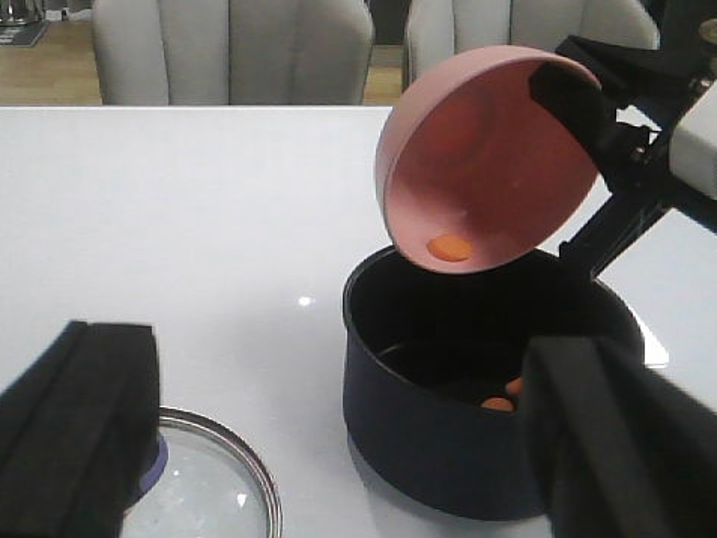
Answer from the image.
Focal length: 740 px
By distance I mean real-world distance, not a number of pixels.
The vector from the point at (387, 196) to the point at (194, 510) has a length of 0.199 m.
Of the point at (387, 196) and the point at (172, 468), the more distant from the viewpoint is the point at (172, 468).
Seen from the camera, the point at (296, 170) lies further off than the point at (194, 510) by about 0.354 m.
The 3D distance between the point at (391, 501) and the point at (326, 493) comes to 0.036 m.
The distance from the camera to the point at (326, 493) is 0.424 m.
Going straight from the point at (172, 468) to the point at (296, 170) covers 0.399 m.
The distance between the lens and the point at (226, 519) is 0.407 m.
